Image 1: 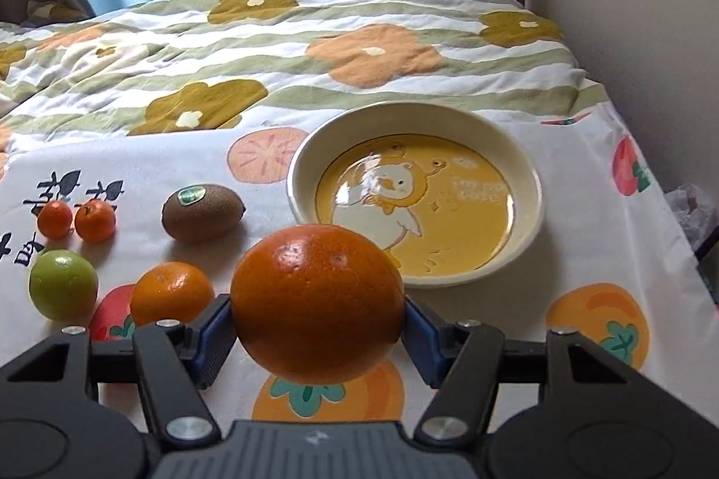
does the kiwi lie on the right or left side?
left
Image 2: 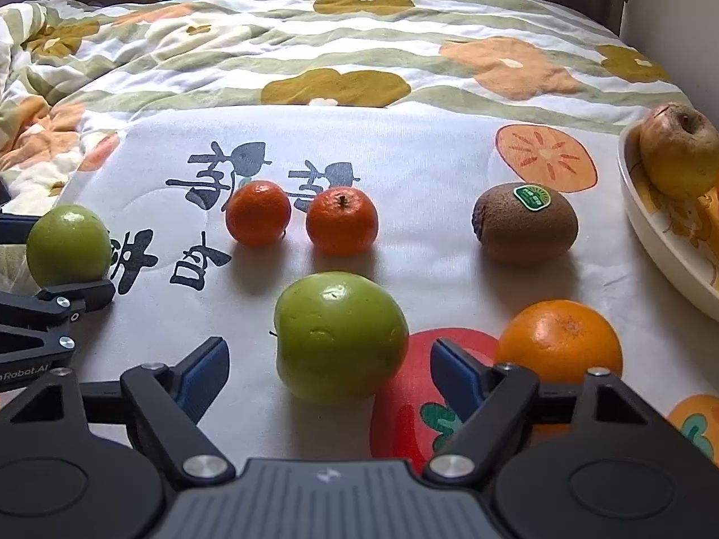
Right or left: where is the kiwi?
right
